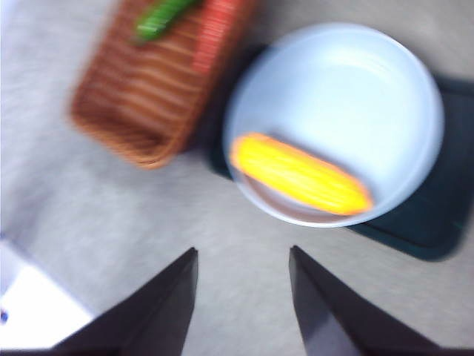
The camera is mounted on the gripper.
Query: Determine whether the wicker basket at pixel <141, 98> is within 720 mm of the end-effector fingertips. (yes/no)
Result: yes
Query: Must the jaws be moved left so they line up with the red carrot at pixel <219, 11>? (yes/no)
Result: yes
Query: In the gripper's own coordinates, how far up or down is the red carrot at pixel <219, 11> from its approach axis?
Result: 108 mm up
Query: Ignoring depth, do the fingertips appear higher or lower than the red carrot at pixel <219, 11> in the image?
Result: lower
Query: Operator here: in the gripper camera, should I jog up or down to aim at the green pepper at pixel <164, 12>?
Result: up
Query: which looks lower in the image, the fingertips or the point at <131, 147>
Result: the fingertips
